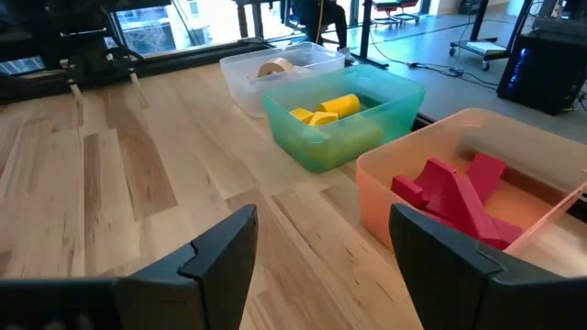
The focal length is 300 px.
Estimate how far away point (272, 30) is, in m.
3.57
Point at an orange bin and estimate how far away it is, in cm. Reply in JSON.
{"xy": [543, 183], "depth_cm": 29.5}
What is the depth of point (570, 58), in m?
2.00
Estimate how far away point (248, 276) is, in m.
0.09
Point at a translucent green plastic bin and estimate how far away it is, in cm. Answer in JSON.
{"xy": [328, 145], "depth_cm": 32.6}
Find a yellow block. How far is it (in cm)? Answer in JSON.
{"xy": [343, 105], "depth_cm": 43.3}
